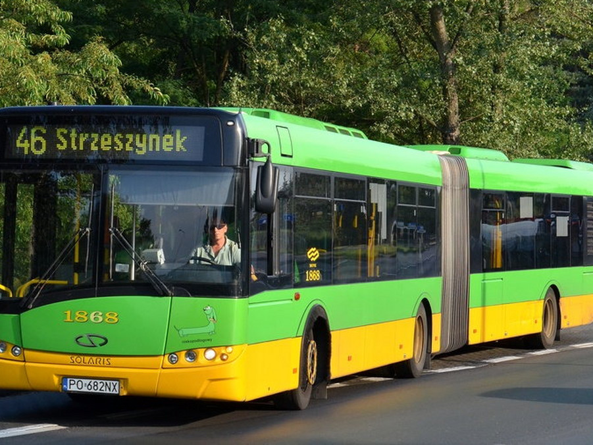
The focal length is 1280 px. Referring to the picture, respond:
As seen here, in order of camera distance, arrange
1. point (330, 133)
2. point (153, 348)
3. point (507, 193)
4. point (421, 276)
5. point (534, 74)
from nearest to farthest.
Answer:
point (153, 348) → point (330, 133) → point (421, 276) → point (507, 193) → point (534, 74)

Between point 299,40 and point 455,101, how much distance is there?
417cm

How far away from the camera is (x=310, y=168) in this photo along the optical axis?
13.1 m

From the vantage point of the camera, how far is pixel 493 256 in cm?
1978

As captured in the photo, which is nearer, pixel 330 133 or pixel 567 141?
pixel 330 133

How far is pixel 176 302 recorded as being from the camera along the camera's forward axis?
36.2ft

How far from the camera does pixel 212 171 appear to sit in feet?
36.9

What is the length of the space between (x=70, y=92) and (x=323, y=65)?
473 inches

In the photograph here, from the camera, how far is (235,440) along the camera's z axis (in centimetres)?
1074

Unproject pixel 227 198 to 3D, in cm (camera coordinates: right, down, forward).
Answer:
(-61, -21, 1124)

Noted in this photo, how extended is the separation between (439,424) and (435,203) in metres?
6.20

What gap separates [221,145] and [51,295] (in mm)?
2002

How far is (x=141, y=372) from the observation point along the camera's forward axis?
11.0m

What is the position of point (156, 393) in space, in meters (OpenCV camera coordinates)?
(-1.20, 1.47, 11.01)

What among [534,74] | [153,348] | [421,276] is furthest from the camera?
[534,74]

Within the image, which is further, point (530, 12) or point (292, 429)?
point (530, 12)

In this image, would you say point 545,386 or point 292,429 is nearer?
point 292,429

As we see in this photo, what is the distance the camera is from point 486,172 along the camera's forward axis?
19729mm

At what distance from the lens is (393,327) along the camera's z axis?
613 inches

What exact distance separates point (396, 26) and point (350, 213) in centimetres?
1953

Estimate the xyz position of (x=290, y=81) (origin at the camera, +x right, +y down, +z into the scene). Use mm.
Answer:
(-145, -3446, 31360)

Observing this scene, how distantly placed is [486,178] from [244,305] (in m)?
9.27

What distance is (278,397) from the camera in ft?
41.4
